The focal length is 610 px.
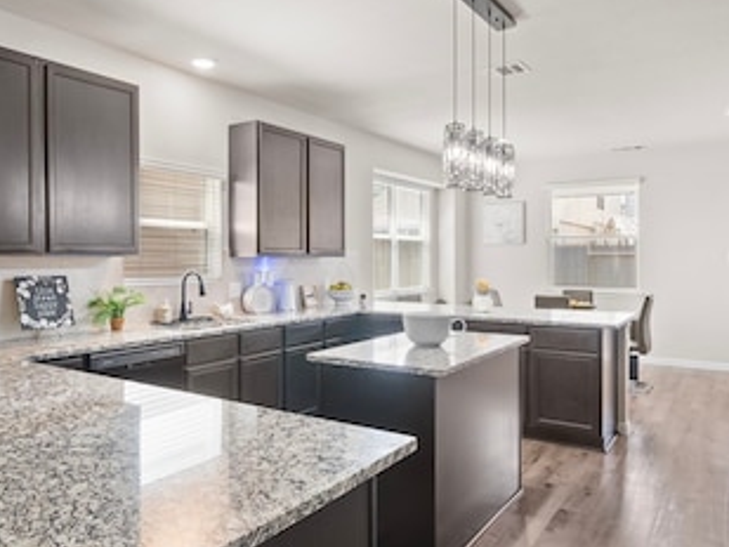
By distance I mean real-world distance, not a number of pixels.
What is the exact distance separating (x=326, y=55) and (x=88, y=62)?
57.5 inches

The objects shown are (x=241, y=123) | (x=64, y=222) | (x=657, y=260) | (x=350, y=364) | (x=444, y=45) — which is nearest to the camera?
(x=350, y=364)

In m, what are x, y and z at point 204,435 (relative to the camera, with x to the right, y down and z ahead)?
(-0.38, 0.38, 1.45)

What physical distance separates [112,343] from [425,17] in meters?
2.41

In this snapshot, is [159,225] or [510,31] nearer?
[510,31]

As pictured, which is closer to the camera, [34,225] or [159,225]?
[34,225]

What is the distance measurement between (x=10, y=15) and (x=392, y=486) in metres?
3.14

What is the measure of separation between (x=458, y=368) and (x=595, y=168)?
5892 millimetres

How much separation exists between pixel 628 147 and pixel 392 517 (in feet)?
19.7

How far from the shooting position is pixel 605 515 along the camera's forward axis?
3163 millimetres

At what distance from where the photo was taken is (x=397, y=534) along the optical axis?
8.59 feet

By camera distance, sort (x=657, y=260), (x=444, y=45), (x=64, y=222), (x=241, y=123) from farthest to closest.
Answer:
(x=657, y=260), (x=241, y=123), (x=444, y=45), (x=64, y=222)

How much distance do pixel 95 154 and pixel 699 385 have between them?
594 cm

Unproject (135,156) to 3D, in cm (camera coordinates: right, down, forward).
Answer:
(-137, -70, 358)

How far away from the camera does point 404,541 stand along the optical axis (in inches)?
102

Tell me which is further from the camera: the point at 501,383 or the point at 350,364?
the point at 501,383

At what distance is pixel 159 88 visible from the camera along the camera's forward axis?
4.06 metres

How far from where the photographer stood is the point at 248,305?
4.71 metres

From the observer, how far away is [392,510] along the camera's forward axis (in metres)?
2.62

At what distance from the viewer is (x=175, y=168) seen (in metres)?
4.22

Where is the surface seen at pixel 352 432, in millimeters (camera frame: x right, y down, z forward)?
(-31, 387, 1498)

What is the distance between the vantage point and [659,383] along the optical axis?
21.0 feet

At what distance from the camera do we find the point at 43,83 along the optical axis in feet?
10.1
